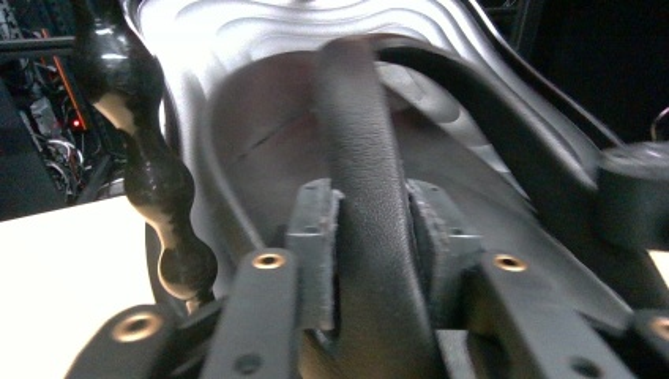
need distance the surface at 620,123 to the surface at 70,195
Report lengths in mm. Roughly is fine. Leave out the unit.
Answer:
2094
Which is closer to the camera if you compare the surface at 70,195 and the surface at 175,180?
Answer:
surface at 175,180
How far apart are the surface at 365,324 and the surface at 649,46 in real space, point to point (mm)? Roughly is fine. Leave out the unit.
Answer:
1463
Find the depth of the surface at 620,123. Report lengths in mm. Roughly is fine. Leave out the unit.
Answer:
1166
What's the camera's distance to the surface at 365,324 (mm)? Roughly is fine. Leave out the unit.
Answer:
83
